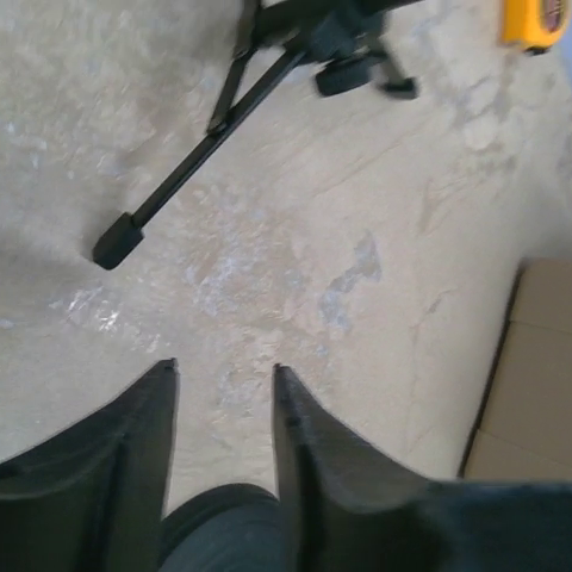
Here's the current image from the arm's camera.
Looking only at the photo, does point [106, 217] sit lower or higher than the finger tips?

higher

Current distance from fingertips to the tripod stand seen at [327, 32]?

11.6 cm

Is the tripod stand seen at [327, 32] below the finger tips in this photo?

no

